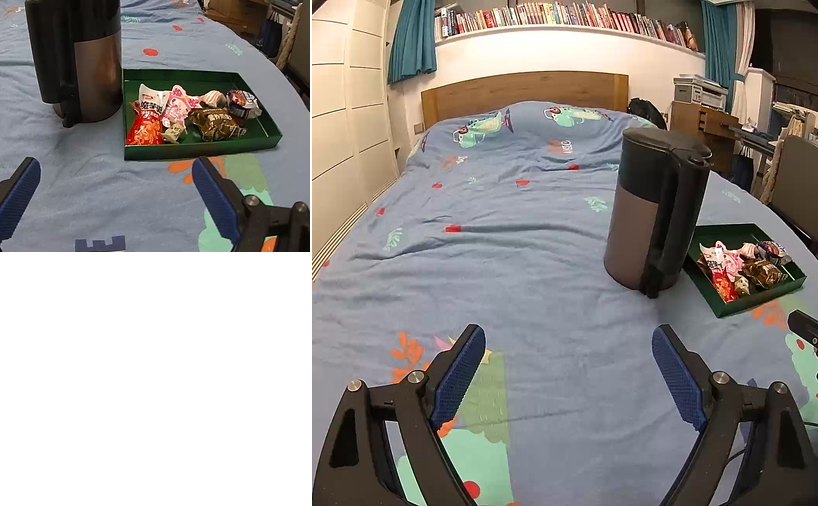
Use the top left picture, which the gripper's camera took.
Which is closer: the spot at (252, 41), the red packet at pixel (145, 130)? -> It looks like the red packet at pixel (145, 130) is nearer.
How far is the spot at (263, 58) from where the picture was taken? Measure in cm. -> The camera is 65.2 cm from the spot at (263, 58).
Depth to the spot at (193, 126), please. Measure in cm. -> 36.7 cm.
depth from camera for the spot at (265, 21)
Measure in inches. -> That's 54.1 in.
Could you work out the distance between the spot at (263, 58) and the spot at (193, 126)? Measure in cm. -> The distance is about 51.4 cm.
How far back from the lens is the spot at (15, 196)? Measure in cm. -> The spot at (15, 196) sits about 7.0 cm away.
